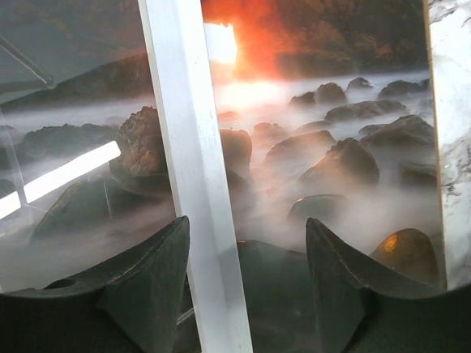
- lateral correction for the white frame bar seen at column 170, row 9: Left 0.041 meters
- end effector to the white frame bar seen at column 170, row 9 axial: 0.097 meters
